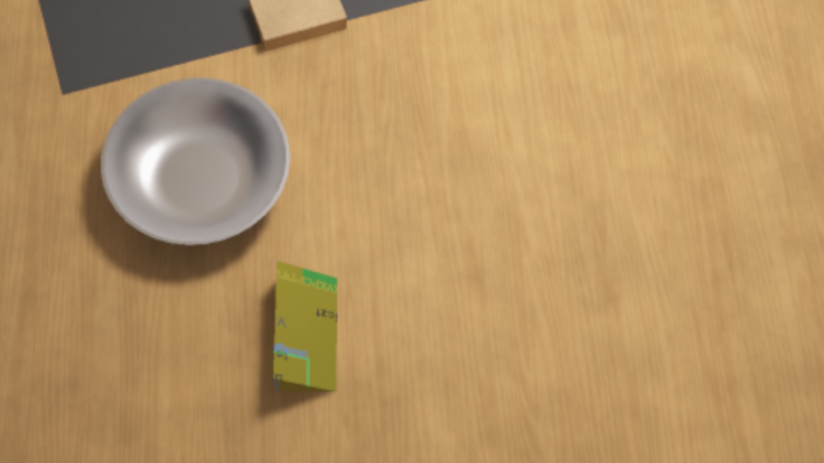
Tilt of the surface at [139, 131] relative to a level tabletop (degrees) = 46
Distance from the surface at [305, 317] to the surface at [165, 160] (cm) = 19.3
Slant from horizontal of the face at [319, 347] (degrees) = 36
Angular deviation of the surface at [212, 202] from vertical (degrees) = 90
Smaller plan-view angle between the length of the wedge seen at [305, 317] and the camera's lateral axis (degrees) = 89
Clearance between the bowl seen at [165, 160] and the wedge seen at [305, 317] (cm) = 3.6
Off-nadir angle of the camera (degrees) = 26
